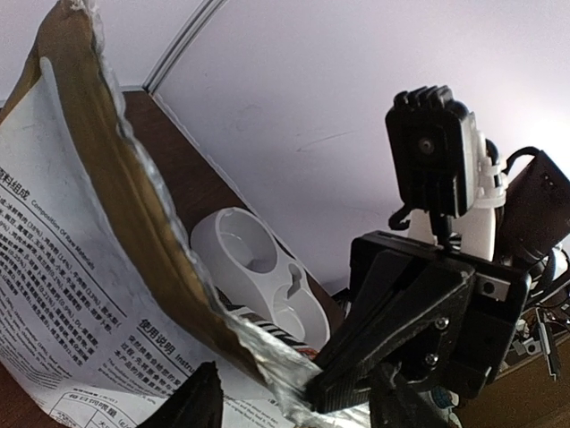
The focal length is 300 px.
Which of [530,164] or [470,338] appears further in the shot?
[530,164]

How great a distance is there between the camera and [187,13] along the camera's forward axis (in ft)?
1.782

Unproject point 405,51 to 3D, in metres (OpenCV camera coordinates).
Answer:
(0.235, -0.322, 0.503)

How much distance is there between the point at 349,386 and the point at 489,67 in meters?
0.642

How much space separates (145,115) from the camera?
1.882 ft

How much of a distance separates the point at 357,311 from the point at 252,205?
607 millimetres

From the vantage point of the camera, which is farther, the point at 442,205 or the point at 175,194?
the point at 175,194

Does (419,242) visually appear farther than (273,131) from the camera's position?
No

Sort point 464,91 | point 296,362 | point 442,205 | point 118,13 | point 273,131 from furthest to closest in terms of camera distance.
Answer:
point 273,131, point 464,91, point 118,13, point 442,205, point 296,362

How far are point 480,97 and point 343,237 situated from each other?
0.434m

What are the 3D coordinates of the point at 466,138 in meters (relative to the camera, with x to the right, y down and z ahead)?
(0.068, -0.029, 0.097)

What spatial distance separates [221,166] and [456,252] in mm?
624

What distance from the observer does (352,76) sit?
1.814 ft

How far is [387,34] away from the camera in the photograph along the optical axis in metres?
0.502

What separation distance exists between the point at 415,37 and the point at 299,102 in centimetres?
27.9

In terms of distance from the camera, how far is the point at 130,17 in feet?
1.408

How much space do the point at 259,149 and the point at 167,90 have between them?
283 mm

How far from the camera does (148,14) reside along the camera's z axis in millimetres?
459

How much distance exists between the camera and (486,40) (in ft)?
1.449

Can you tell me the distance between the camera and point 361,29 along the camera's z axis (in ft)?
1.682

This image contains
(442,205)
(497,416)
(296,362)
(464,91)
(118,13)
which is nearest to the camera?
(296,362)

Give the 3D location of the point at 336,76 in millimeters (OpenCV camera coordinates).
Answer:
(102, -279, 562)

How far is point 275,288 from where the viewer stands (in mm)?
463
